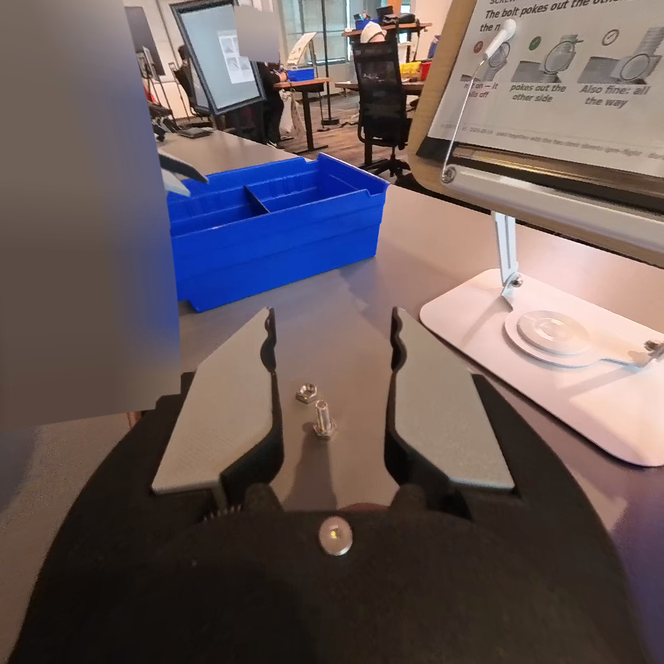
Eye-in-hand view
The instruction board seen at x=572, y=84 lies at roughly 17 cm from the camera.
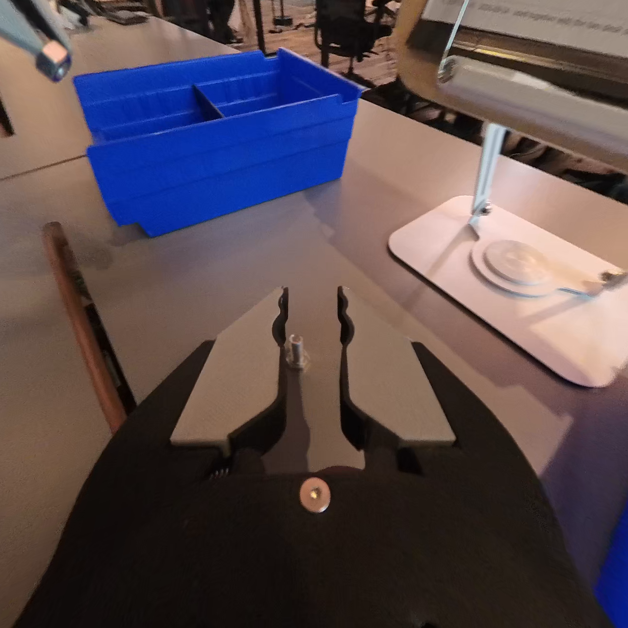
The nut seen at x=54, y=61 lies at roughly 14 cm from the camera.
